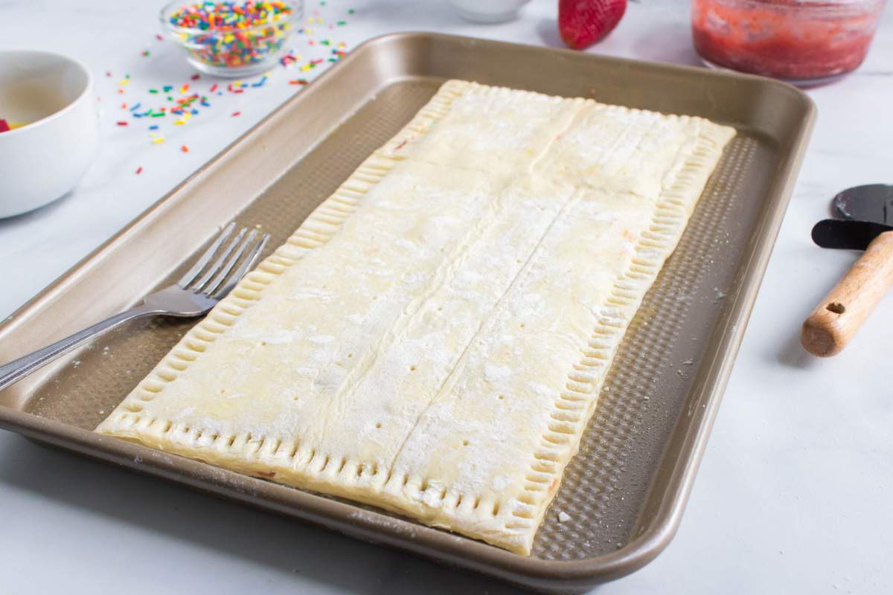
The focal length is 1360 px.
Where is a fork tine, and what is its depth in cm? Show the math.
Pixel: (242, 268)
Edge pixels: (218, 299), (269, 233)
Apparent size = sqrt((269 - 218)^2 + (299 - 233)^2) = 83 px
Physical size: about 4.9 cm
Depth = focal length * physical size / apparent size = 1360 * 4.9 / 83 = 80.3 cm
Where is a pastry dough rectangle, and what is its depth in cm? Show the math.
Pixel: (441, 313)
Edge pixels: (222, 465), (722, 126)
Apparent size = sqrt((722 - 222)^2 + (465 - 126)^2) = 604 px
Physical size: about 32.9 cm
Depth = focal length * physical size / apparent size = 1360 * 32.9 / 604 = 74.1 cm
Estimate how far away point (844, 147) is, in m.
0.946
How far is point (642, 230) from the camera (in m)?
0.803
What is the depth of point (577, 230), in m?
0.798
